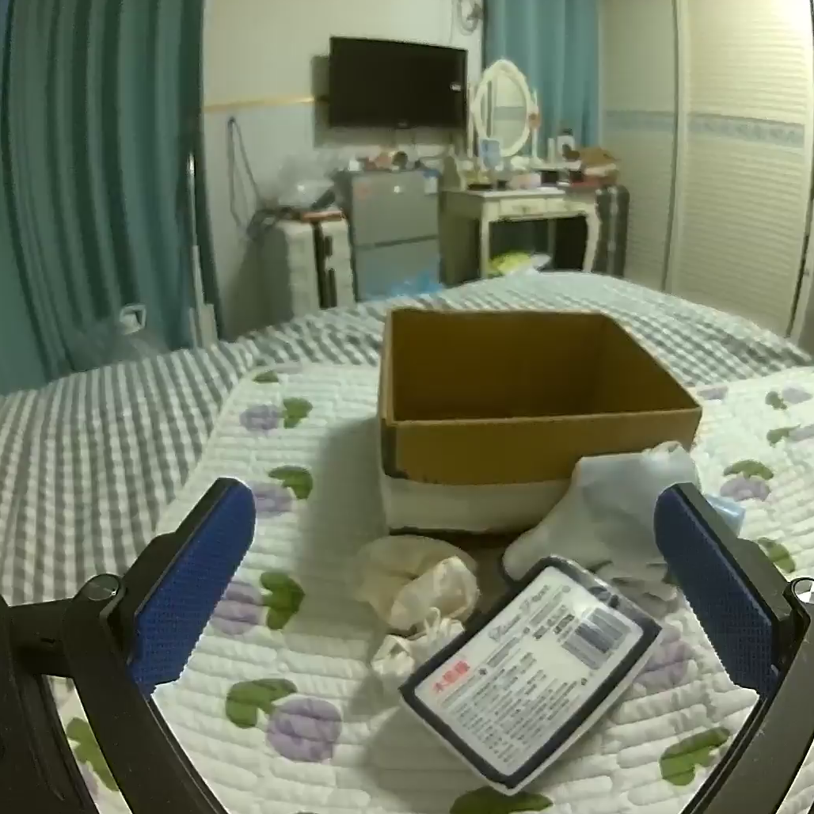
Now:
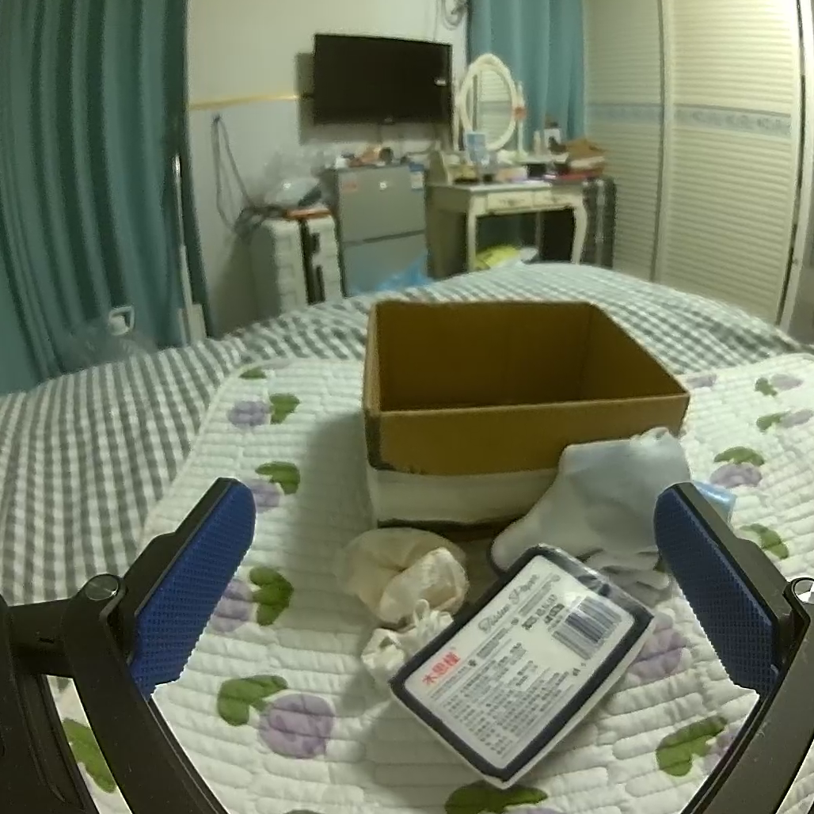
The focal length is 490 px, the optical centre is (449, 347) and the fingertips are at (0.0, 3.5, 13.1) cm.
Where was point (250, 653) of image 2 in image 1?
[259, 657]
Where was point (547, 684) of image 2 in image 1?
[555, 694]
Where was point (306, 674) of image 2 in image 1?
[315, 678]
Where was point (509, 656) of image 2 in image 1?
[519, 665]
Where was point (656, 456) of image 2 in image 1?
[667, 469]
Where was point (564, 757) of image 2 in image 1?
[569, 765]
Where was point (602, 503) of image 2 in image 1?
[613, 515]
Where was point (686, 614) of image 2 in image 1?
[692, 626]
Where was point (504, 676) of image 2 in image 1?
[513, 685]
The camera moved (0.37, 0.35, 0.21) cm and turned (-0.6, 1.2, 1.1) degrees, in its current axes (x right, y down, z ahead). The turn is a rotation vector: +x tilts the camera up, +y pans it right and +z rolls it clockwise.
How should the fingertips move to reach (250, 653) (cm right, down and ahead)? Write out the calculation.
Same point in image 1: (259, 657)
Lens distortion: too large to triangulate
Depth ~ 23.9 cm
Right of the camera ~ -12.2 cm
Down from the camera ~ 18.8 cm
From the fingertips = (right, down, depth) - fingertips = (-12.2, 18.8, 23.9) - (0.0, 3.5, 13.1) = (-12.2, 15.3, 10.8) cm
Between the fingers? no
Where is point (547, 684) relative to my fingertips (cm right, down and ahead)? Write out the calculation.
Same point in image 1: (555, 694)
Lens distortion: too large to triangulate
Depth ~ 18.1 cm
Right of the camera ~ 4.5 cm
Down from the camera ~ 15.3 cm
From the fingertips = (right, down, depth) - fingertips = (4.5, 15.3, 18.1) - (0.0, 3.5, 13.1) = (4.5, 11.8, 5.0) cm
Between the fingers? no
